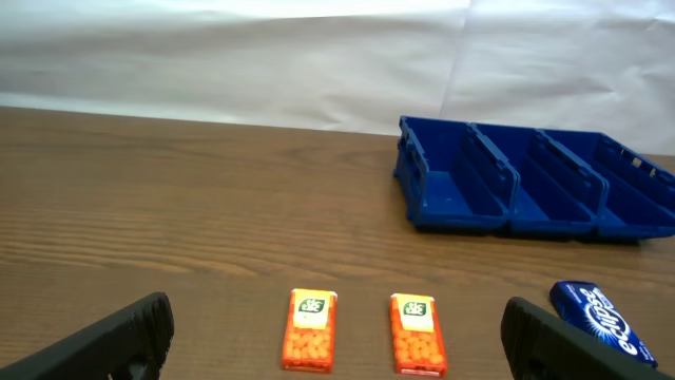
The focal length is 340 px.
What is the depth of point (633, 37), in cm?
53.4
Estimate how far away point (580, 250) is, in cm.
38.5
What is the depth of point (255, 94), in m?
0.578
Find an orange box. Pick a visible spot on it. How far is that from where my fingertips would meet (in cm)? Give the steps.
Where the fingertips would meet: pixel (331, 317), depth ≈ 9.6 cm
Orange box: pixel (310, 325), depth ≈ 26.2 cm
Forward = object depth - fingertip depth = 26.2 - 9.6 = 16.6 cm
Right of the fingertips ≈ -1.5 cm
Down from the fingertips ≈ 6.8 cm
Distance = √(forward² + right² + down²) = √(16.6² + (-1.5)² + 6.8²) = 18.0 cm
